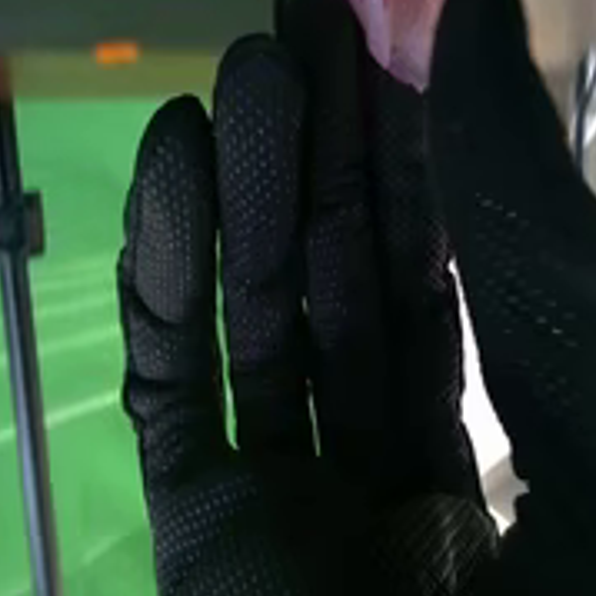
Q: Point <4, 587> — depth? Answer in a sentence.
A: Measured from the camera, point <4, 587> is 44.4 in away.
Q: From where this photo was taken, how far away is point <34, 341>? Answer in a sentence.
A: The depth of point <34, 341> is 13.0 in.
Q: Please report the distance between the lens and point <68, 501>. Answer in a sentence.
A: Point <68, 501> has a depth from the camera of 46.3 in.
